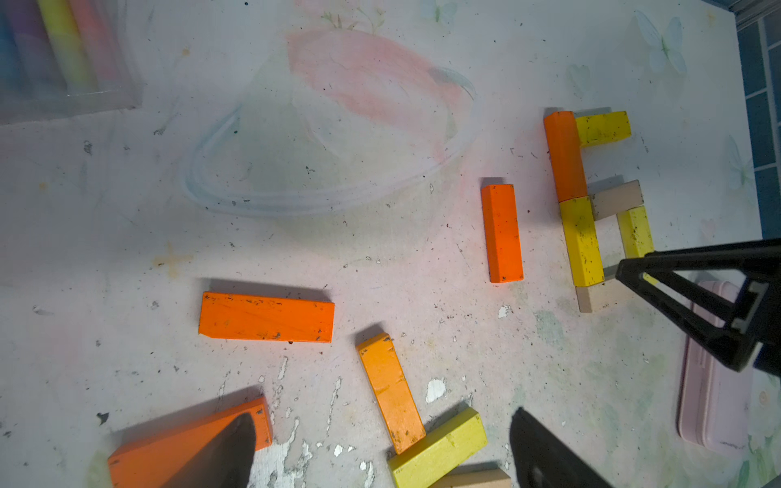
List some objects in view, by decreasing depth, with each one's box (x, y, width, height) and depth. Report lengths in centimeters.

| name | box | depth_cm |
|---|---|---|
| colored chalk stick | [617, 206, 37, 52] | 32.1 |
| beige wooden block | [589, 180, 55, 41] | 31.9 |
| yellow wooden block | [576, 111, 56, 36] | 31.6 |
| yellow wooden block | [560, 196, 44, 91] | 29.2 |
| orange wooden block | [544, 111, 44, 92] | 29.1 |
| colored chalk stick | [481, 184, 43, 99] | 26.0 |
| yellow wooden block | [388, 408, 100, 80] | 23.2 |
| colored chalk stick | [356, 333, 70, 121] | 21.8 |
| orange wooden block | [199, 292, 136, 51] | 18.6 |
| colored chalk stick | [70, 0, 51, 90] | 17.3 |
| orange wooden block | [108, 397, 164, 91] | 17.0 |
| colored chalk stick | [37, 0, 61, 94] | 16.9 |

